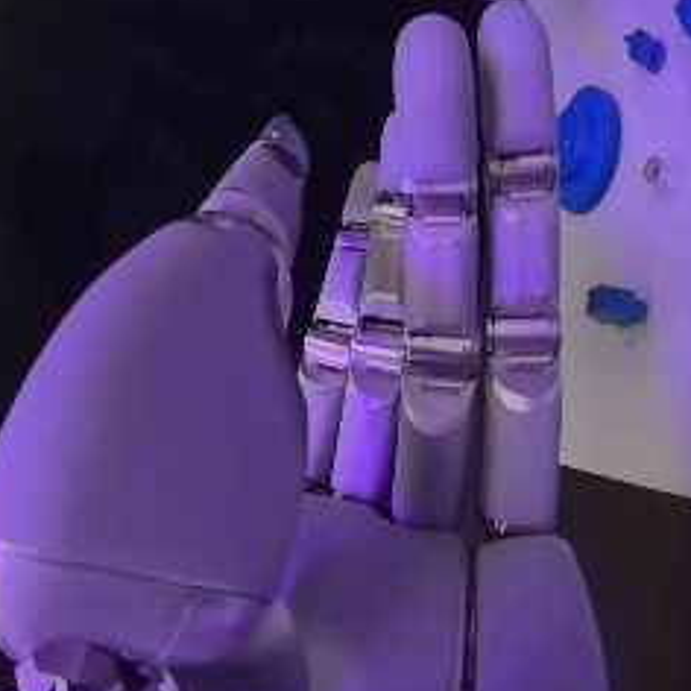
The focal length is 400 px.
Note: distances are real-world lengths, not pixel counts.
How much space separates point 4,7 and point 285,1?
72.7cm

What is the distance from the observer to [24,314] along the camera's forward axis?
0.523 meters

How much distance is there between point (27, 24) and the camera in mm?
550

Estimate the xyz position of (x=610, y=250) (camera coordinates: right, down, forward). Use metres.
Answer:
(0.144, -0.034, 0.191)

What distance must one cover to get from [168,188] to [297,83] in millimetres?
242

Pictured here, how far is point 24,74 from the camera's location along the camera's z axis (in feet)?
1.784

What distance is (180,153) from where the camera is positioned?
0.543 meters

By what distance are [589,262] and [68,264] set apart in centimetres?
66.7

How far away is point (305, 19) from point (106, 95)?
0.368 m

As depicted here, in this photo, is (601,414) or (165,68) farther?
(165,68)

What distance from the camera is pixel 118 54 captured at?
0.549 m

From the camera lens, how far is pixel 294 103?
0.557 metres

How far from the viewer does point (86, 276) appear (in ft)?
1.743

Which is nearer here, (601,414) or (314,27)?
(601,414)

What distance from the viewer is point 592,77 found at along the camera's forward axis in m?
0.208

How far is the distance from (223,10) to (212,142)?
8.50 inches

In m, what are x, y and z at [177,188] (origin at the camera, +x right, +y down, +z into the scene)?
(-0.250, -0.187, 0.540)

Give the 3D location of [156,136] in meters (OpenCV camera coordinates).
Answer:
(-0.295, -0.264, 0.543)

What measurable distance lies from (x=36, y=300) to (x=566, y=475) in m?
0.712

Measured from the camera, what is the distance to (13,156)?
535mm
